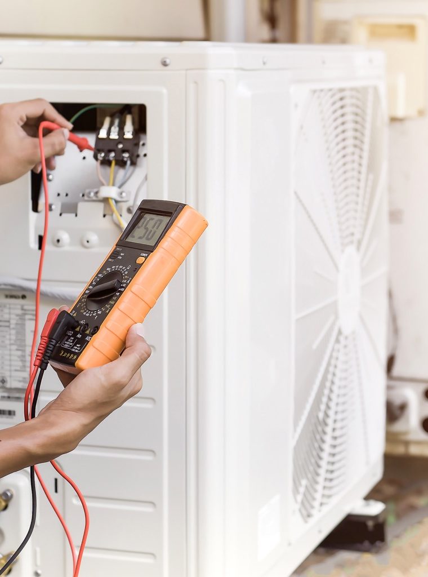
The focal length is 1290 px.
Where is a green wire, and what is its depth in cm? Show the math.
Position in the image: (91, 109)
Edge pixels: (70, 119), (119, 104)
Size in pixels = sqrt((119 - 70)**2 + (119 - 104)**2) = 51 px
Real size ~ 5.3 cm
Distance from the camera = focal length * real size / size in pixels = 1290 * 5.3 / 51 = 134.1 cm
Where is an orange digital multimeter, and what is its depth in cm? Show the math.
Position in the image: (128, 283)
Edge pixels: (66, 369), (184, 205)
Size in pixels = sqrt((184 - 66)**2 + (369 - 205)**2) = 202 px
Real size ~ 18.2 cm
Distance from the camera = focal length * real size / size in pixels = 1290 * 18.2 / 202 = 116.2 cm
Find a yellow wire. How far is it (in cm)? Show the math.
Position in the image: (111, 199)
Edge pixels: (111, 161), (122, 227)
Size in pixels = sqrt((122 - 111)**2 + (227 - 161)**2) = 67 px
Real size ~ 6.8 cm
Distance from the camera = focal length * real size / size in pixels = 1290 * 6.8 / 67 = 130.9 cm
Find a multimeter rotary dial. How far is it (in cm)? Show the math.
Position in the image: (105, 289)
Edge pixels: (84, 309), (128, 266)
Size in pixels = sqrt((128 - 84)**2 + (309 - 266)**2) = 62 px
Real size ~ 5.5 cm
Distance from the camera = focal length * real size / size in pixels = 1290 * 5.5 / 62 = 114.4 cm
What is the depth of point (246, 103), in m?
1.296
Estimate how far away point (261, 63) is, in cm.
132.9
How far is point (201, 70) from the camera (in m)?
1.256
